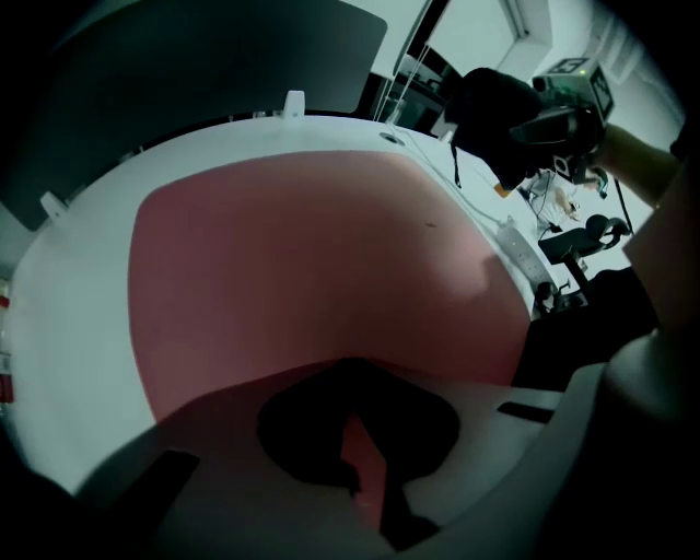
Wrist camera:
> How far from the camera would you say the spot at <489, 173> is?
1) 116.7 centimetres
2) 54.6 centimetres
2)
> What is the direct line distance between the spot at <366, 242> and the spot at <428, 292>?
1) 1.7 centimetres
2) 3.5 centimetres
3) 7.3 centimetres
3)
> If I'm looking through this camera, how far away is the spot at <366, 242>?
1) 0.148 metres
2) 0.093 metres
1)
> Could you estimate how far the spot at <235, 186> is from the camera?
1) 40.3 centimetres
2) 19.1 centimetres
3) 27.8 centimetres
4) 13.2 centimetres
4)
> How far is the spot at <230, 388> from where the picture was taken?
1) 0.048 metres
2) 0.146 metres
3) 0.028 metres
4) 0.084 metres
4)
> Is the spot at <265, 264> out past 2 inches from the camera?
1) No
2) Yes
2)
